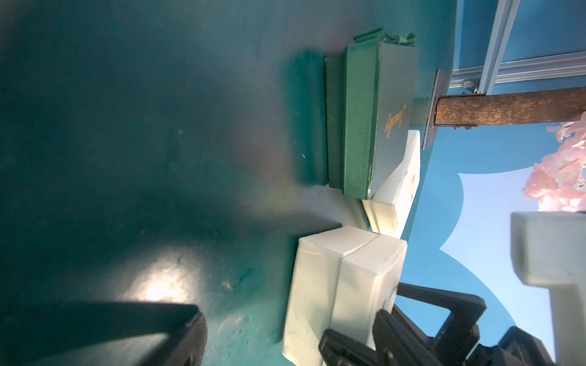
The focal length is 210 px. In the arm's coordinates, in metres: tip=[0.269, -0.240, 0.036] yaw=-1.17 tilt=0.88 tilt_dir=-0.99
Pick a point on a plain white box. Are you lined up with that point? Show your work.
Plain white box: pixel (396, 190)
Spot straight below the gripper: (252, 282)
Gap right in the picture ≈ 0.146 m
Gap up in the picture ≈ 0.020 m
Picture right, in the arm's axes = (cos(yaw), sin(yaw)) = (cos(-1.17), sin(-1.17)) = (0.390, -0.921)
Picture up, in the arm's axes = (-sin(yaw), cos(yaw)) = (0.921, 0.390)
Move = gap right * picture right + gap up * picture up = 0.146 * (0.390, -0.921) + 0.020 * (0.921, 0.390) = (0.075, -0.127) m
New position = tip + move = (0.269, -0.240) + (0.075, -0.127) = (0.344, -0.367) m
Length of the move = sqrt(0.075^2 + (-0.127)^2) = 0.147 m
Lined up (within 0.02 m)? 0.147 >= 0.02, so no
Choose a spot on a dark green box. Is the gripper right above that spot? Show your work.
Dark green box: pixel (358, 120)
Spot straight below the gripper: (252, 282)
Gap right in the picture ≈ 0.068 m
Gap up in the picture ≈ 0.078 m
Picture right, in the arm's axes = (cos(yaw), sin(yaw)) = (cos(-1.17), sin(-1.17)) = (0.390, -0.921)
Picture up, in the arm's axes = (-sin(yaw), cos(yaw)) = (0.921, 0.390)
Move = gap right * picture right + gap up * picture up = 0.068 * (0.390, -0.921) + 0.078 * (0.921, 0.390) = (0.098, -0.032) m
New position = tip + move = (0.269, -0.240) + (0.098, -0.032) = (0.367, -0.272) m
Length of the move = sqrt(0.098^2 + (-0.032)^2) = 0.103 m
Lined up (within 0.02 m)? 0.103 >= 0.02, so no
